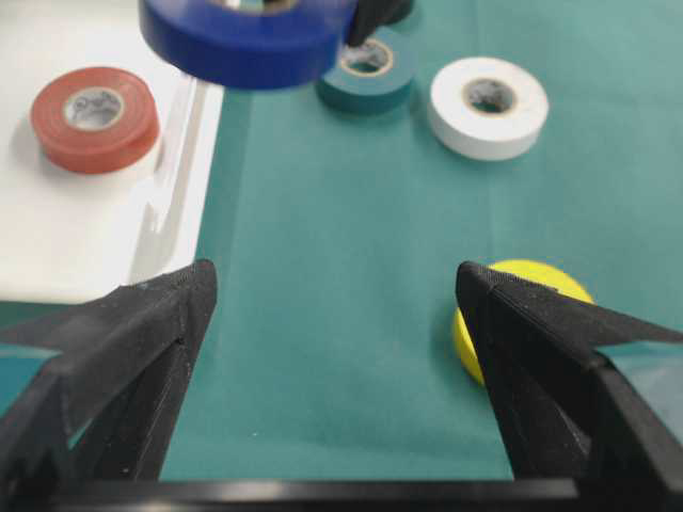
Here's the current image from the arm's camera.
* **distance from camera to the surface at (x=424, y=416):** 34.3 centimetres.
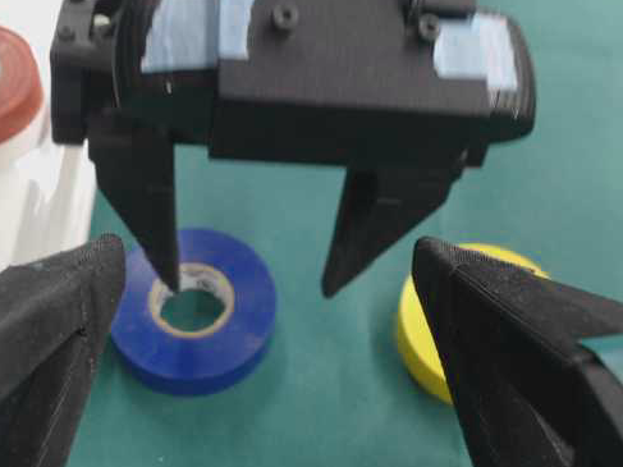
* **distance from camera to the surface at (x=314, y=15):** 20.1 centimetres.
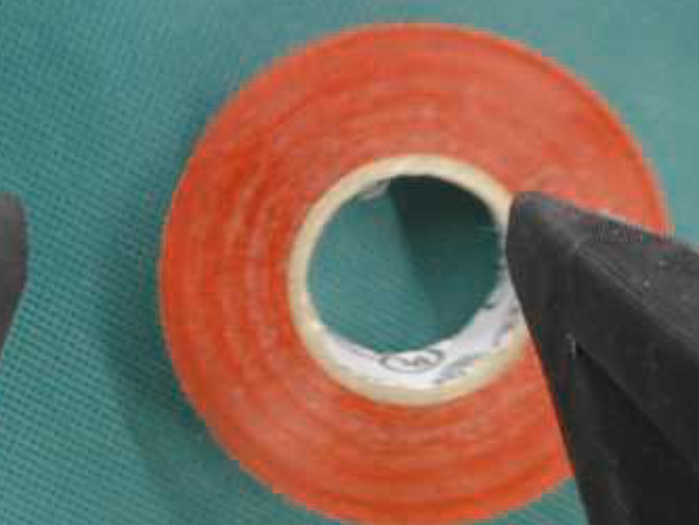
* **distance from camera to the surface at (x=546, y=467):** 20.1 centimetres.
